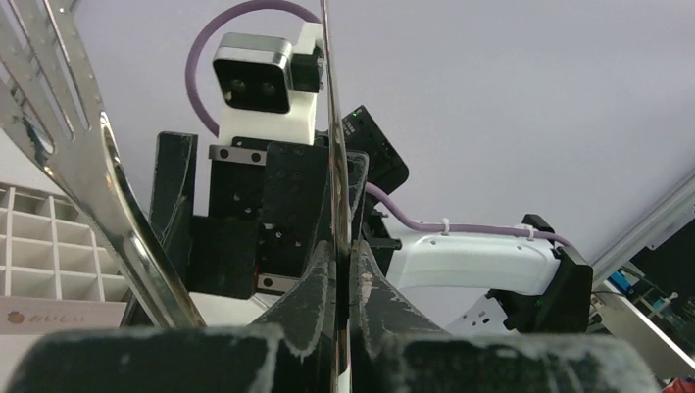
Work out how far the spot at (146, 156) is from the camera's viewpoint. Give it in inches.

31.6 inches

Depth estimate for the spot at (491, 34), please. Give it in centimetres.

66.9 centimetres

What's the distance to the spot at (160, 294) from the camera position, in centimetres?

16.0 centimetres

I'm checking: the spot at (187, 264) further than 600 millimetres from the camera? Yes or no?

No

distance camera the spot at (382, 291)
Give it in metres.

0.097 metres

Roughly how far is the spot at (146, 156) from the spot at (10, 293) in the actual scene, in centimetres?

41.0 centimetres

